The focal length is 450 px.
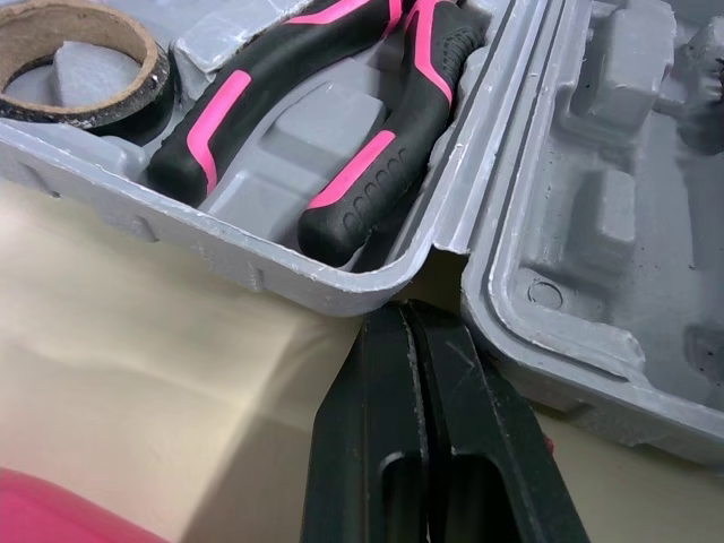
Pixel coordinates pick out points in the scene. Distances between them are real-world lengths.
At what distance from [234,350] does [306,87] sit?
0.069 metres

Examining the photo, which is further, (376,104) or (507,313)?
(376,104)

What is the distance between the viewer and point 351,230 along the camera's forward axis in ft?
0.267

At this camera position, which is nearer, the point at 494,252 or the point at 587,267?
the point at 494,252

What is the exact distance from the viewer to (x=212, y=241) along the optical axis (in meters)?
0.076

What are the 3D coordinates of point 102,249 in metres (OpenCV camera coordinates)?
(-0.059, -0.005, 0.100)

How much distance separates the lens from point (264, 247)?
73 millimetres

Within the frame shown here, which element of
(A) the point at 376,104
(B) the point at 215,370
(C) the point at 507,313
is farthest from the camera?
(A) the point at 376,104

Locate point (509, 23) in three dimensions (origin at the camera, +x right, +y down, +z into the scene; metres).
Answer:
(0.040, -0.069, 0.122)

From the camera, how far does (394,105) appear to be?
115mm

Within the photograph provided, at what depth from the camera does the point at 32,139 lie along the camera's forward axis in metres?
0.078

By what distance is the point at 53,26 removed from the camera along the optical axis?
0.104 meters

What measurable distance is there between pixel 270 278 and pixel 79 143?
0.044m

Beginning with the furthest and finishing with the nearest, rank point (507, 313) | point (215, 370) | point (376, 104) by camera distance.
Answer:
point (376, 104), point (215, 370), point (507, 313)

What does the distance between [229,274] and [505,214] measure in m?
0.054

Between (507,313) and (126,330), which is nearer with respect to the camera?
(507,313)

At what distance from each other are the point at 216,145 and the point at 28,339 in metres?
0.055

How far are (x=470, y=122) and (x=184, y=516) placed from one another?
3.71 inches

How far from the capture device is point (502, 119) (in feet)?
0.324

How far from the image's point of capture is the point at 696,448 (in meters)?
0.072

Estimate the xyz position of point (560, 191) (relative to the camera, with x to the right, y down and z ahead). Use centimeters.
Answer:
(5.2, -2.1, 11.7)

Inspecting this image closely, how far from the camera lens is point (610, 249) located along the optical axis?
0.098 metres
